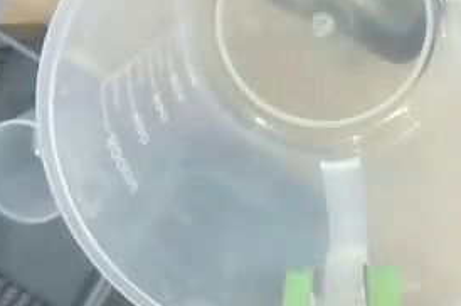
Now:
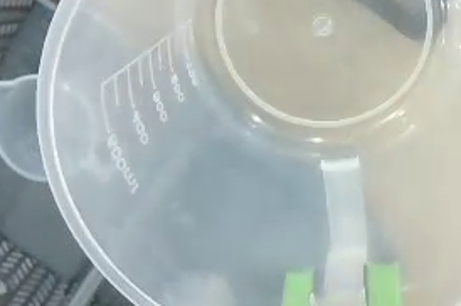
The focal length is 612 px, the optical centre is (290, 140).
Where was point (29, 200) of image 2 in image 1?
[18, 240]
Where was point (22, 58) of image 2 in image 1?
[5, 97]
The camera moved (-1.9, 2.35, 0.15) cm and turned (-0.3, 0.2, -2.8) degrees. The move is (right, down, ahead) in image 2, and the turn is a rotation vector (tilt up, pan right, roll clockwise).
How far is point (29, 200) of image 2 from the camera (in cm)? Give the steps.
In image 1: (18, 240)
Lens distortion: too large to triangulate
Depth by eye ≈ 63.5 cm
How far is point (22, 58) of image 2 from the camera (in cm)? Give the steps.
In image 1: (5, 97)
Lens distortion: too large to triangulate
Depth by eye ≈ 59.8 cm
